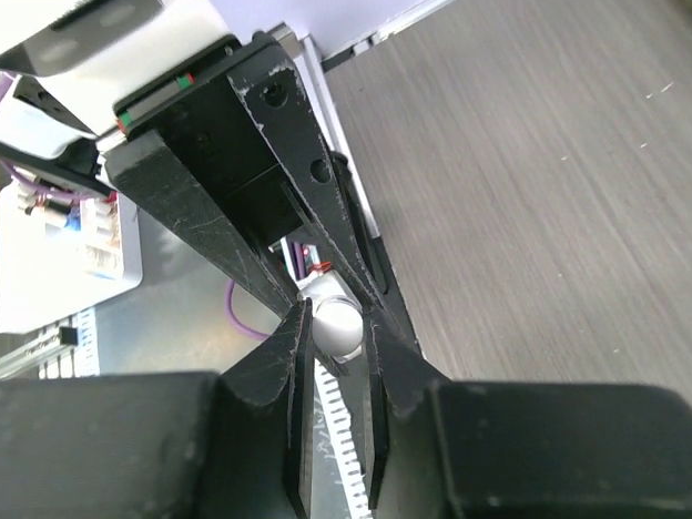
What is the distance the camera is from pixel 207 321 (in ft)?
1.916

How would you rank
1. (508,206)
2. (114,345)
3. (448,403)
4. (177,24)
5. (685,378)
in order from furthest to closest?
(114,345)
(508,206)
(685,378)
(177,24)
(448,403)

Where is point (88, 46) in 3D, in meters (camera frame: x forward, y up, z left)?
(0.123, 0.061, 0.073)

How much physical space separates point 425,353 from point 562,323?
0.140m

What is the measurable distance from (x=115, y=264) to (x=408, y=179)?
0.426m

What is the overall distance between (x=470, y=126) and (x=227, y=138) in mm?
408

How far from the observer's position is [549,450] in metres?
0.032

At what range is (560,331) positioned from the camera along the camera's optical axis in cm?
41.9

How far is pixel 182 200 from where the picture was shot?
15.1 centimetres

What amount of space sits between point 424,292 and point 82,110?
38.8 centimetres

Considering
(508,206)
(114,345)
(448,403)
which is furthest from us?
(114,345)

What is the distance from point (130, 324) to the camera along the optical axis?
636 millimetres

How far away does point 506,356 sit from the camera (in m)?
0.432

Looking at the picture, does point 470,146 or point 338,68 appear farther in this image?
point 338,68

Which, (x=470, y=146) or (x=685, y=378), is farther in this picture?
(x=470, y=146)

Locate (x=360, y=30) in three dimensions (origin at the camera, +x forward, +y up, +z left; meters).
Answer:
(0.649, 0.344, -0.023)

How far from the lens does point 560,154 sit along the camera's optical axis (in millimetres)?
459

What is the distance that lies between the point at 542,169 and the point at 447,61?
0.621 ft

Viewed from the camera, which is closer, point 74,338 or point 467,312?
point 467,312

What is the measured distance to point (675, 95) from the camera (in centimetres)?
42.9

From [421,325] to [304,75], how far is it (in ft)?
1.280

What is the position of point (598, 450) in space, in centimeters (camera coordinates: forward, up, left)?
(3.2, -1.4, -1.9)

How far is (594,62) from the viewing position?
469 mm
